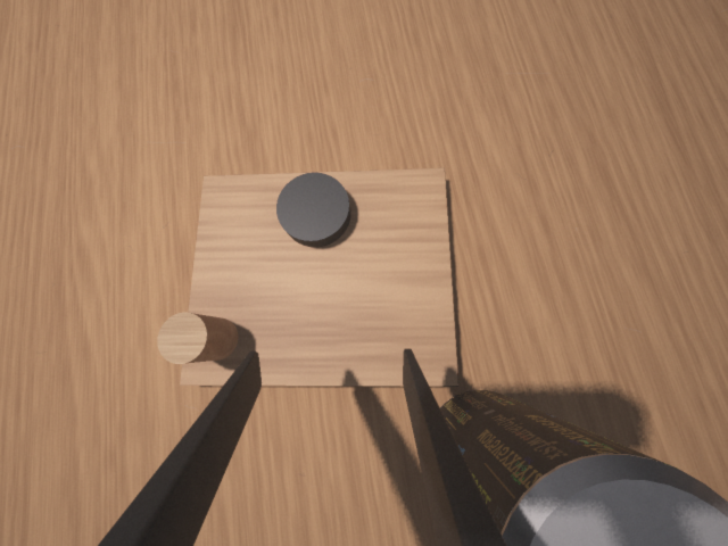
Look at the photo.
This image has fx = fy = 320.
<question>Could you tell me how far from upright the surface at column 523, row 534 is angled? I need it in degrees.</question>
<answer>45°</answer>
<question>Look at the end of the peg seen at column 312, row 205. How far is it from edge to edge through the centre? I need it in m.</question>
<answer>0.04 meters</answer>
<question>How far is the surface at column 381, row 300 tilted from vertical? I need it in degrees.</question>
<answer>90°</answer>
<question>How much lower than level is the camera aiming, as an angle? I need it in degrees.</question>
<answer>77°</answer>
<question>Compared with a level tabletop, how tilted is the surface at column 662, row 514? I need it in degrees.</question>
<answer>0°</answer>
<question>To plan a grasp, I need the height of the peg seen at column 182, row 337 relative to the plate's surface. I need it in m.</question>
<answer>0.04 meters</answer>
